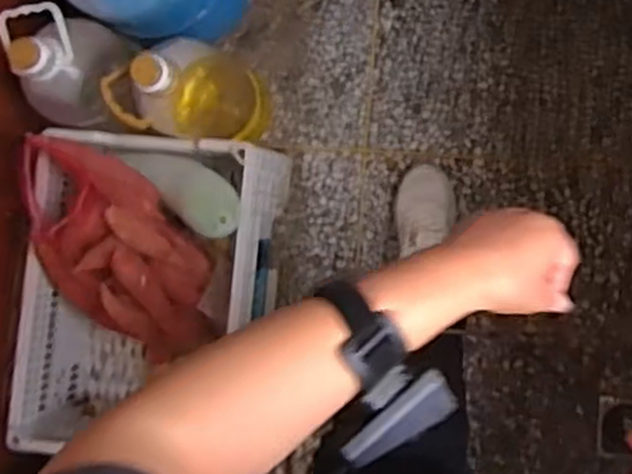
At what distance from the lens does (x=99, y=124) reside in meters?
1.271

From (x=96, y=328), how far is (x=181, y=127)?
1.192ft

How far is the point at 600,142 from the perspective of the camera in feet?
3.946

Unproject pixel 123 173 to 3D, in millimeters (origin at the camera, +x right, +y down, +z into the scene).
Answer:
(-270, -96, 1185)

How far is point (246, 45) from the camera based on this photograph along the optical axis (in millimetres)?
1368

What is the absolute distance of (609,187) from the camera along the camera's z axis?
1.200 m

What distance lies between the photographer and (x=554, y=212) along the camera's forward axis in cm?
122.0

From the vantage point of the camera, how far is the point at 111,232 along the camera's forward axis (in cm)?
115.3

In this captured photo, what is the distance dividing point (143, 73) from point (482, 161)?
547 millimetres

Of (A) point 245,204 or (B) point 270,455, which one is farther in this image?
(A) point 245,204

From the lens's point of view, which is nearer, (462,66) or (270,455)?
(270,455)

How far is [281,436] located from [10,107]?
95.9cm

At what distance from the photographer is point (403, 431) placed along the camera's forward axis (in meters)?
0.442

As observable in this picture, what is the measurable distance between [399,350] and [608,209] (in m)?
0.897

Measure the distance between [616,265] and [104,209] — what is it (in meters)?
0.783

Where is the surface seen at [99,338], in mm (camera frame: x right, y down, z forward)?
(-342, 161, 1367)

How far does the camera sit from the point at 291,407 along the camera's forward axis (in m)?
0.420

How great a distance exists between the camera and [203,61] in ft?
4.199

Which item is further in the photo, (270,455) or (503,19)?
(503,19)

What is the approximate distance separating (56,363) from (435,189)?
2.135 feet

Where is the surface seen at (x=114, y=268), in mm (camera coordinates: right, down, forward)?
(-272, 40, 1156)
